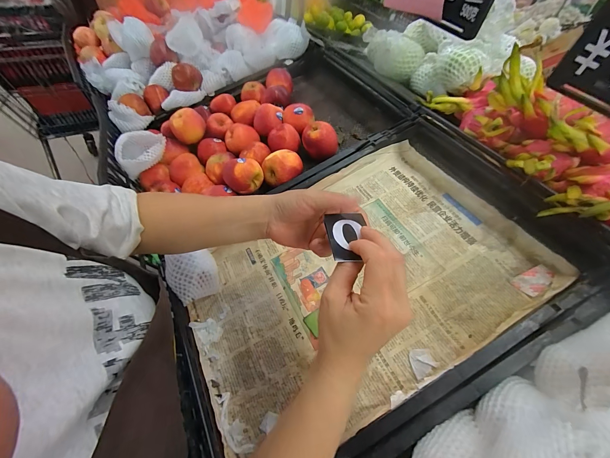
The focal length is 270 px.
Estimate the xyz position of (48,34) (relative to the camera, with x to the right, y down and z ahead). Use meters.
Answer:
(-1.075, -0.814, 1.124)

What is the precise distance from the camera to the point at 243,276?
0.49 meters

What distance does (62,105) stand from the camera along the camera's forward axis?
1431 mm

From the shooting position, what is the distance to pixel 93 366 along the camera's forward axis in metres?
0.19

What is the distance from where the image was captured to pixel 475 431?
0.29 m

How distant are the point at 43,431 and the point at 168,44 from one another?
0.85 m

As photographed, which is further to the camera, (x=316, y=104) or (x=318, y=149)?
(x=316, y=104)

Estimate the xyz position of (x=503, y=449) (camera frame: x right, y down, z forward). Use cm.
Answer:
(19.0, 21.1, 25.7)

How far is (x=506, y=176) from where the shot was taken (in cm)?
46.6

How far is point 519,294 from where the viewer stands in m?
0.38

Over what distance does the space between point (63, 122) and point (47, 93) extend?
0.653 ft

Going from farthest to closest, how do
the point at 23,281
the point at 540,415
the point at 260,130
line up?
the point at 260,130, the point at 540,415, the point at 23,281

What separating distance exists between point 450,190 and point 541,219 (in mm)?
141

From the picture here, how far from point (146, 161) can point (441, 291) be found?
0.60 metres

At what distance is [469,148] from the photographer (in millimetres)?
520

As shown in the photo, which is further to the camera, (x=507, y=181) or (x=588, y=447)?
(x=507, y=181)

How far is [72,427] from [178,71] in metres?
0.76

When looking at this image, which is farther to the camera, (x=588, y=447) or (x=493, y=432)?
(x=493, y=432)

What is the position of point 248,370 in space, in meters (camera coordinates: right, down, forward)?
(-0.085, 0.214, 0.406)

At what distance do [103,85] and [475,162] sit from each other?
1.00m

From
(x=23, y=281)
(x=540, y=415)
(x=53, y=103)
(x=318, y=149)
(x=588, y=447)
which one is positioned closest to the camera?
(x=23, y=281)

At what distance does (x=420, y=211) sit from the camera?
0.49 m

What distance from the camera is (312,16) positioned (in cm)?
109.9
